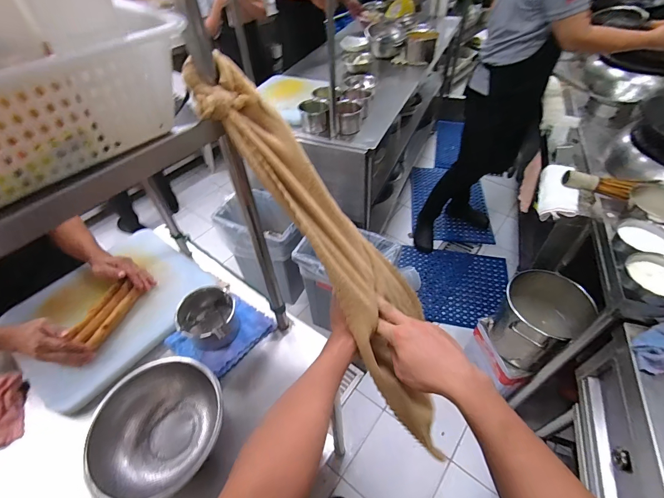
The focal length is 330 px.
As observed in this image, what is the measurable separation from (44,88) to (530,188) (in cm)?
150.7

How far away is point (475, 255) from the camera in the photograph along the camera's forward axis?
200.3 cm

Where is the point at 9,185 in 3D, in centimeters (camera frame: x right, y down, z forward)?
(-24.9, -4.9, 25.9)

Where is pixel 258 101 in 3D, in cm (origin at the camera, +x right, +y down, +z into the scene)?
(-8.4, -16.7, 38.0)

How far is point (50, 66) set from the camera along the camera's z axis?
0.766ft

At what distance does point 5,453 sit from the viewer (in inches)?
24.14

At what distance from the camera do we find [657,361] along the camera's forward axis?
701 millimetres

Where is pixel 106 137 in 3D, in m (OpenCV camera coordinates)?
(-0.197, -0.098, 0.292)

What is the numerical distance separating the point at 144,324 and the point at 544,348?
3.659 feet

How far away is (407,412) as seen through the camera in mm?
514

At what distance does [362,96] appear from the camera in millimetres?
1393

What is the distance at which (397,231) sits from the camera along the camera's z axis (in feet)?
7.30

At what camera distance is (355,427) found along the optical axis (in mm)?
1375

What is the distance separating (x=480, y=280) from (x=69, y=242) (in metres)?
1.84

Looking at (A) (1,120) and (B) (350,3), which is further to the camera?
(B) (350,3)

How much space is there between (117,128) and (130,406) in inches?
20.13

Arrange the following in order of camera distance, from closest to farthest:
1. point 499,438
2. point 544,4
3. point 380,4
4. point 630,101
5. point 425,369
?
1. point 499,438
2. point 425,369
3. point 544,4
4. point 630,101
5. point 380,4

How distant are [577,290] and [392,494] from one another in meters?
0.98

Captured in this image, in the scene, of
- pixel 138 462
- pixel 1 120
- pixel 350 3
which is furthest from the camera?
pixel 350 3

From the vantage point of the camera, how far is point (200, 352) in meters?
0.72

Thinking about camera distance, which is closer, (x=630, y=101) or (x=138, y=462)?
(x=138, y=462)

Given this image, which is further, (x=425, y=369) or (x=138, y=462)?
(x=138, y=462)

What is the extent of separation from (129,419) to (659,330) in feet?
3.66
